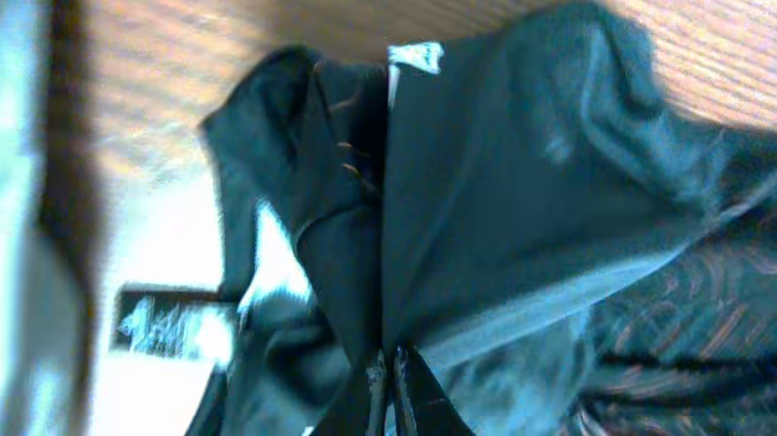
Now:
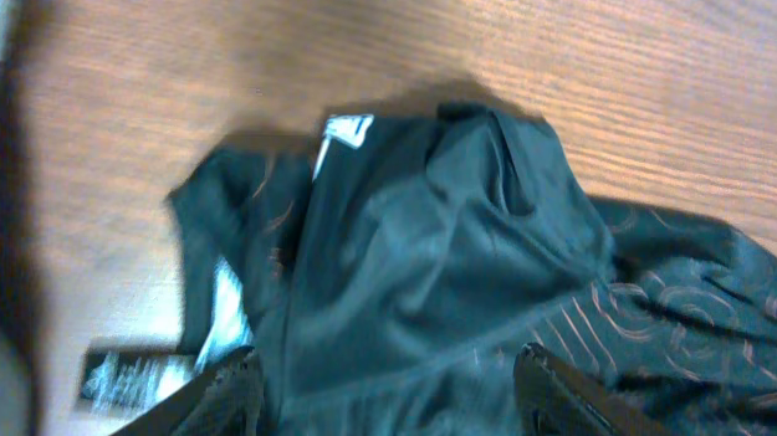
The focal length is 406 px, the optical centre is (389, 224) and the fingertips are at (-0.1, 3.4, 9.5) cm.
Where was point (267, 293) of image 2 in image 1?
[333, 235]
